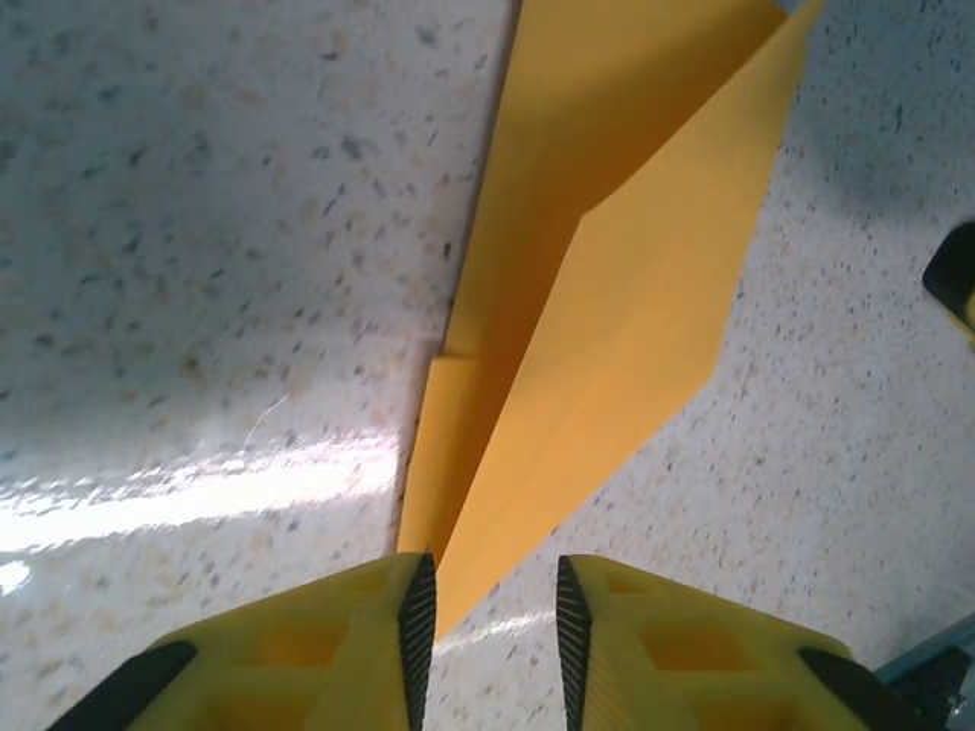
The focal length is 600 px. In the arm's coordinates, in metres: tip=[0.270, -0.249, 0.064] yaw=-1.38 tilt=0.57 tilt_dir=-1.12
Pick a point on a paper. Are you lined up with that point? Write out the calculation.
Paper: pixel (645, 107)
Going straight down, the gripper lands at: (372, 447)
Offset right in the image ≈ 0.075 m
Offset up in the image ≈ 0.075 m
Image right, in the arm's axes = (cos(yaw), sin(yaw)) = (cos(-1.38), sin(-1.38)) = (0.190, -0.982)
Image up, in the arm's axes = (-sin(yaw), cos(yaw)) = (0.982, 0.190)
Move = offset right × image right + offset up × image up = 0.075 × (0.190, -0.982) + 0.075 × (0.982, 0.190) = (0.088, -0.059) m
Target = tip + move = (0.270, -0.249) + (0.088, -0.059) = (0.358, -0.308) m
Distance to move = √(0.088² + (-0.059)²) = 0.106 m
Lined up (within 0.02 m)? 0.106 ≥ 0.02, so no
